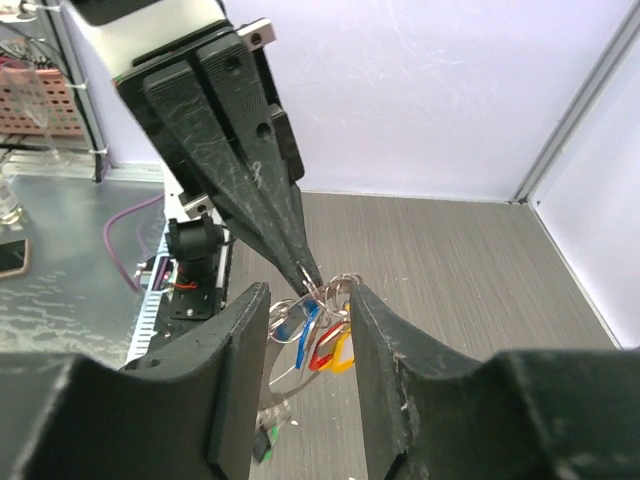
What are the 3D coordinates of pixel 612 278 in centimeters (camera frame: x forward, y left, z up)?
(74.8, -57.3, -6.5)

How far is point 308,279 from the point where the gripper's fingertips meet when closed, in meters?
0.048

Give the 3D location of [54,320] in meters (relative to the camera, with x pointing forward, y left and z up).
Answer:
(0.618, 0.414, -0.121)

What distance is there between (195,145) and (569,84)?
900 millimetres

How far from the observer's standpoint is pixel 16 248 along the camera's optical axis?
27.10 inches

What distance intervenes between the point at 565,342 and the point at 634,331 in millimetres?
125

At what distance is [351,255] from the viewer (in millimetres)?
787

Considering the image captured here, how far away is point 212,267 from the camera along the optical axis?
684mm

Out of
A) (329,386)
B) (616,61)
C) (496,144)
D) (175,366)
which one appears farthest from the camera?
(496,144)

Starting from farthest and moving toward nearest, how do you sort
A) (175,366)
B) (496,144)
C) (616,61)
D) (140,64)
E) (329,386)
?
(496,144)
(616,61)
(329,386)
(140,64)
(175,366)

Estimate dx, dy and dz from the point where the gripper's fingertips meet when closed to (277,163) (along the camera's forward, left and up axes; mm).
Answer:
(42, 16, 57)

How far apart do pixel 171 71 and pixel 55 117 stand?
879 mm

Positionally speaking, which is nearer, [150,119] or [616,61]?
[150,119]

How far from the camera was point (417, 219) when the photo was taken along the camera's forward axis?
885 millimetres

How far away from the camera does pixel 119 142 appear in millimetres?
845

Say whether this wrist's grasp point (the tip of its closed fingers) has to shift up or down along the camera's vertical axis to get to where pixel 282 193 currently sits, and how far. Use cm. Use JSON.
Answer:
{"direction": "up", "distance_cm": 4.3}

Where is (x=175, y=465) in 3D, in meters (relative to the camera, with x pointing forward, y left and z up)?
(0.060, 0.021, -0.034)

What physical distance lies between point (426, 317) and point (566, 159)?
1.705 feet

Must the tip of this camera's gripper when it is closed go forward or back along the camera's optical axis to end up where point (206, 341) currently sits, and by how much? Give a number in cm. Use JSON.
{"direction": "back", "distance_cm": 6.1}

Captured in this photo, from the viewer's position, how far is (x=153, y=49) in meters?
0.177

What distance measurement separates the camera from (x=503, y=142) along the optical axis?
35.49 inches

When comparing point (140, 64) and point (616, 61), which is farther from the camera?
point (616, 61)

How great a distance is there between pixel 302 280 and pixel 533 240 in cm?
84.5

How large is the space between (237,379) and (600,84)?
97.6 centimetres

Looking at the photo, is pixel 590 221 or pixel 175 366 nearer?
pixel 175 366

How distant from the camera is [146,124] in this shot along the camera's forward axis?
183mm

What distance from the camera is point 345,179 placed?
96.1 cm
